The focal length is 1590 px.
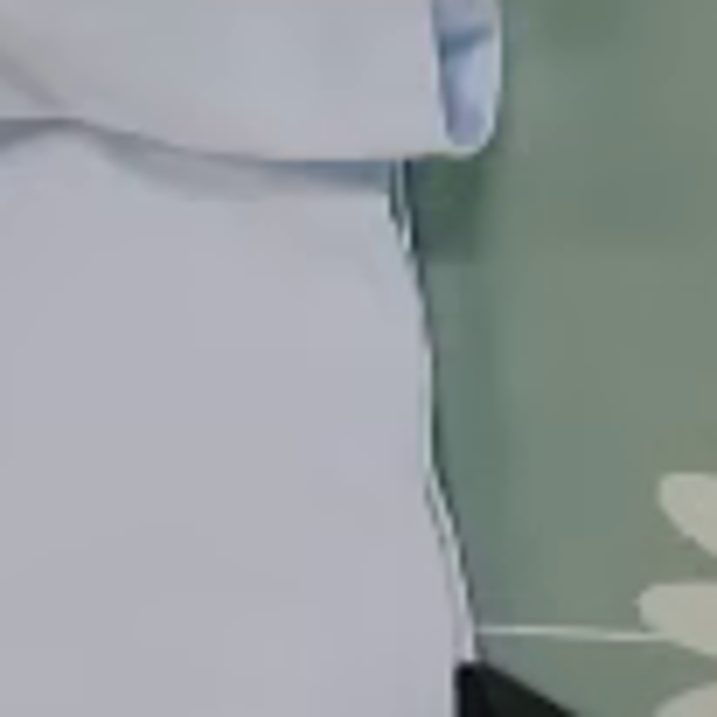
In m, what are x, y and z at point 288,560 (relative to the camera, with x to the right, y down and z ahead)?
(-0.013, 0.038, 0.300)

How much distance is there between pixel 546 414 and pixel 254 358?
54 mm

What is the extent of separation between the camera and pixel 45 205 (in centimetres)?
29.5

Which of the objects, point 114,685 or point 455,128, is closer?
point 455,128

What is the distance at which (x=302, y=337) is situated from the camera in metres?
0.284

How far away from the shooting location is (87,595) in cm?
32.2

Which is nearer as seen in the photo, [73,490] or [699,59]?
[699,59]

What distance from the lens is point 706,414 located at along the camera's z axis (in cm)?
26.0

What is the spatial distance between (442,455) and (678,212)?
0.060 metres

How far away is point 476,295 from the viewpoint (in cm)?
26.8

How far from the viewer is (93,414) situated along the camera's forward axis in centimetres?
30.7

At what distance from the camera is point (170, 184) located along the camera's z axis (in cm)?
28.4

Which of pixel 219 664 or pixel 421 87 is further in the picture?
pixel 219 664

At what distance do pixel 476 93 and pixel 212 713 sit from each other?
138mm

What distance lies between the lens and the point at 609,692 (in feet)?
0.928

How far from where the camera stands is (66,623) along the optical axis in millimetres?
326

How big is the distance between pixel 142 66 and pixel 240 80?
1.9cm

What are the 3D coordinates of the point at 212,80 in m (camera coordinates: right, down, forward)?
(-0.025, -0.048, 0.274)

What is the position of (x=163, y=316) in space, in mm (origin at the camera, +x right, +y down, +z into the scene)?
(-36, -8, 293)

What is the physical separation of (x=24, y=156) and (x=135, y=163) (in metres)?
0.024

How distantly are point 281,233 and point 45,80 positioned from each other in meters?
0.053
